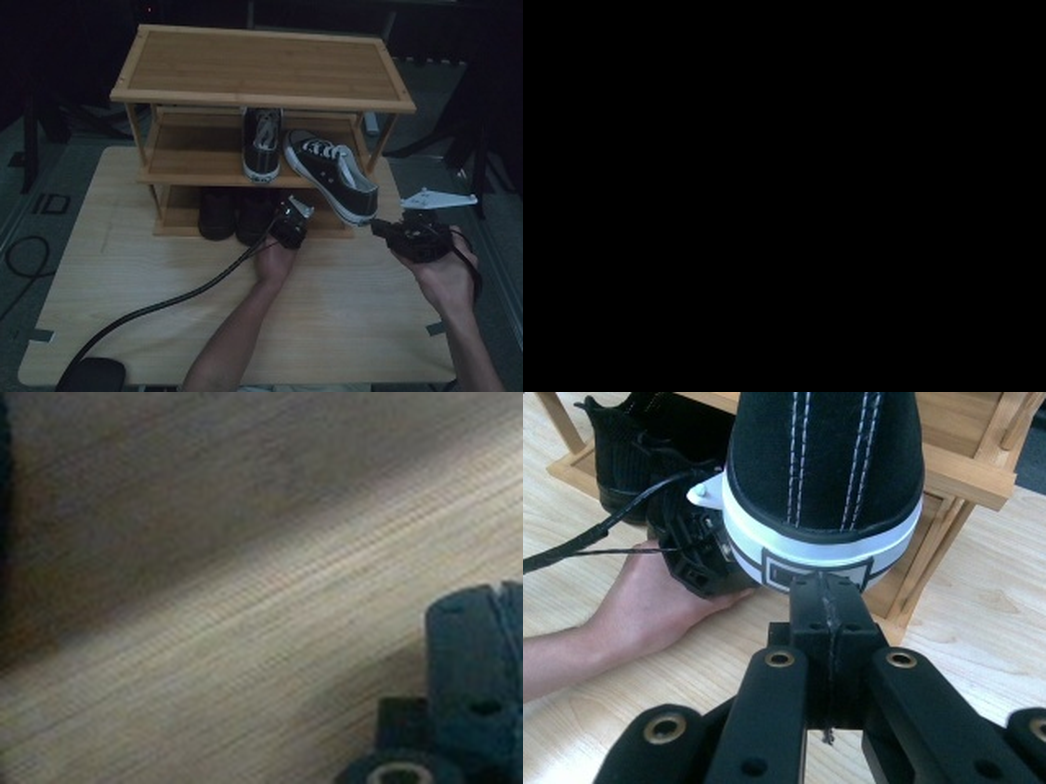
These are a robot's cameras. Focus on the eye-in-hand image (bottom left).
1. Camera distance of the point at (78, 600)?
5.5 in
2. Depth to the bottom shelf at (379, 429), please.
5.9 in
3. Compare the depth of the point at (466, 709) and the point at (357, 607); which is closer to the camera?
the point at (466, 709)
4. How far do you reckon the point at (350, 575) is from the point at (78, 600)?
1.8 in
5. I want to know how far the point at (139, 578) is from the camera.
5.5 in
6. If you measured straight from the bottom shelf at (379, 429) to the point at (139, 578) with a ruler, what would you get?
2.0 in
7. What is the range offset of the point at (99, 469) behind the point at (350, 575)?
1.1 in
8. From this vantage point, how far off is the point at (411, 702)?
3.6 in
